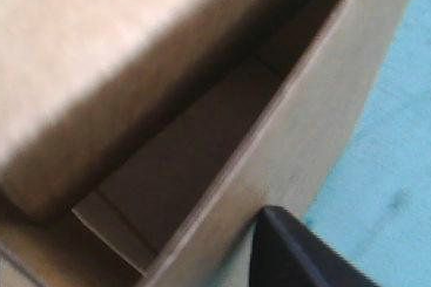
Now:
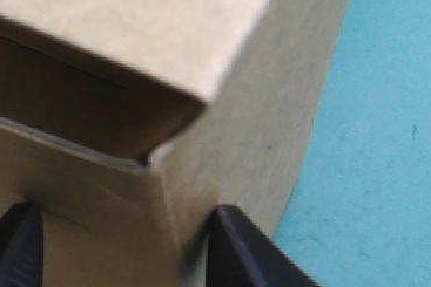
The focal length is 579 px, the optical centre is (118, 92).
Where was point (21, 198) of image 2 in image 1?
on the gripper
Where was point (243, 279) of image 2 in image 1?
on the gripper
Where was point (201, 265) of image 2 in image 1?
on the gripper
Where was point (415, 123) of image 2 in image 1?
out of view
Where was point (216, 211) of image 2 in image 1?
on the gripper
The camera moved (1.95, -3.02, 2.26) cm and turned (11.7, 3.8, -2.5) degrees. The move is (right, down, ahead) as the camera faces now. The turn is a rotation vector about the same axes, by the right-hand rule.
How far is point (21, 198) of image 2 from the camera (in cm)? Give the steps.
Same point in image 1: it moves with the camera, so can't triangulate
Depth by eye ~ 12.4 cm
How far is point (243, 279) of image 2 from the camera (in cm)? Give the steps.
Same point in image 1: it moves with the camera, so can't triangulate
Depth by eye ~ 9.3 cm
